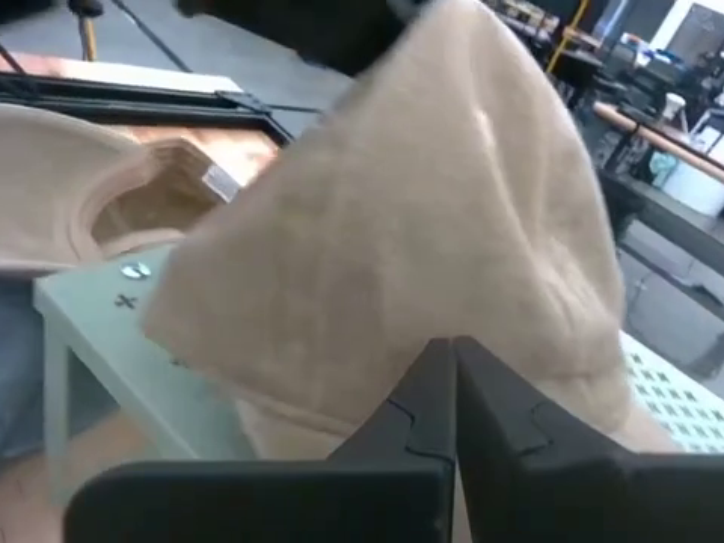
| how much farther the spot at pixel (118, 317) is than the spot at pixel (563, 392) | 0.04 metres |
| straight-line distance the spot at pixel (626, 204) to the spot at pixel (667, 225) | 0.26 metres |
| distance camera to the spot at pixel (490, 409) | 0.07 metres |
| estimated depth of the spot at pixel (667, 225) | 2.26 metres |
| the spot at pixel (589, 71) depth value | 2.45 metres |
